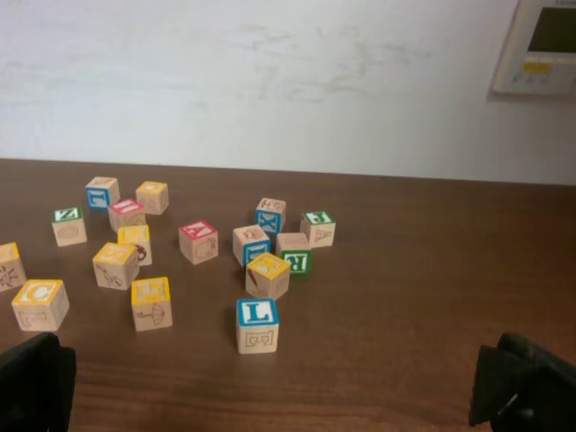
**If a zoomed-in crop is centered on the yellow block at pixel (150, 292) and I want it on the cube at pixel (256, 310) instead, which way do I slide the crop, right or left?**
right

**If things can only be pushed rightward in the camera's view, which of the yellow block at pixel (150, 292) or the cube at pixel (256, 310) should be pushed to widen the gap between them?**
the cube

